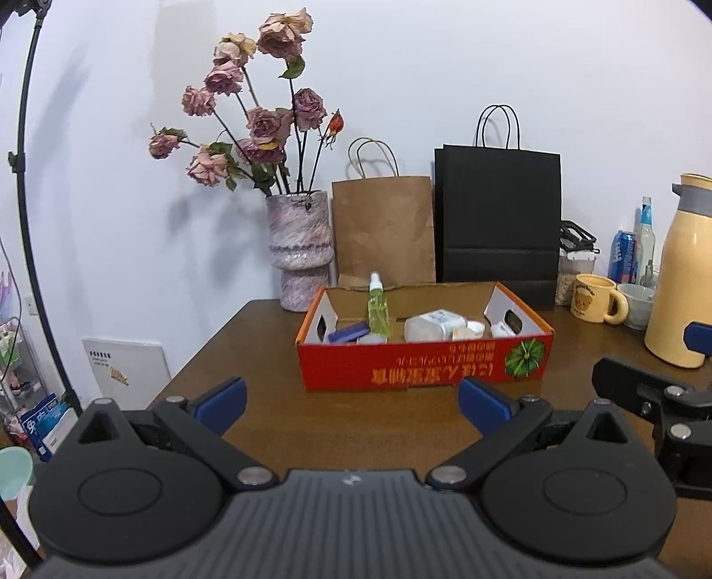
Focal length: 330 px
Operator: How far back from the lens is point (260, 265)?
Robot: Maybe 77.9 centimeters.
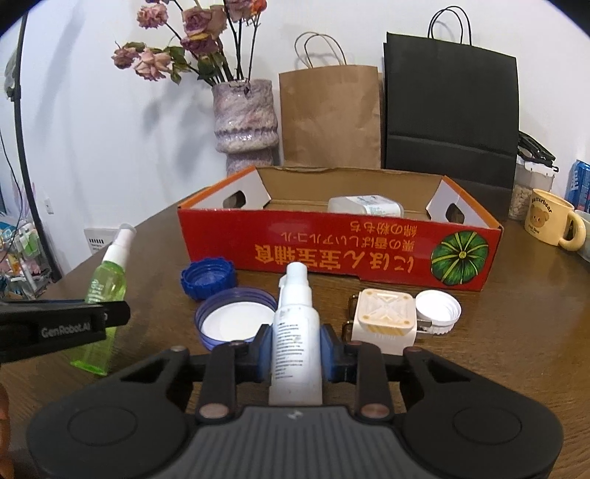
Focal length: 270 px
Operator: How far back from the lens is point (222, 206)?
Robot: Maybe 34.5 centimeters.
